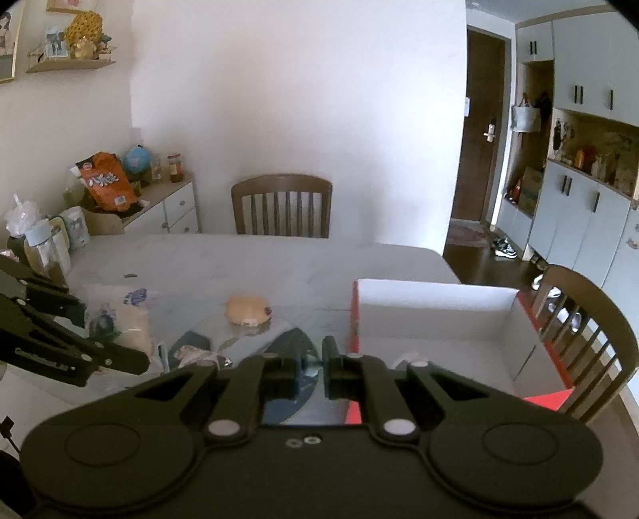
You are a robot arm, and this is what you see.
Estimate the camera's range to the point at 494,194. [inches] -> 103.9 inches
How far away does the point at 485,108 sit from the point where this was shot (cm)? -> 230.6 centimeters
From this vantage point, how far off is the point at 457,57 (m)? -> 0.947 meters
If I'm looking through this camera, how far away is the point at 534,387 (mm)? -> 307 millimeters
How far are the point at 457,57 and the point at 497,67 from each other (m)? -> 1.989 meters
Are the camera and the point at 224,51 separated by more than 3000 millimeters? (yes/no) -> no
